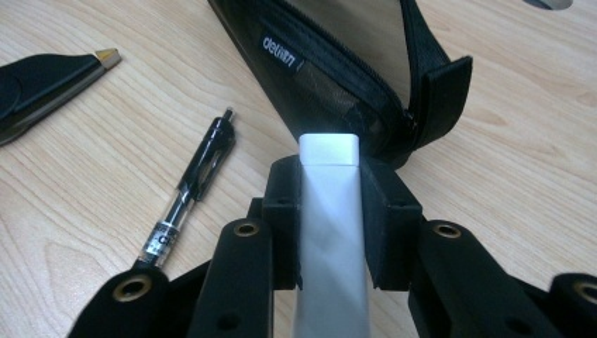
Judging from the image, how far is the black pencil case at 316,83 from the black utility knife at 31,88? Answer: 16.9 centimetres
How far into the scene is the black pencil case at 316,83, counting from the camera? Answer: 12.8 centimetres
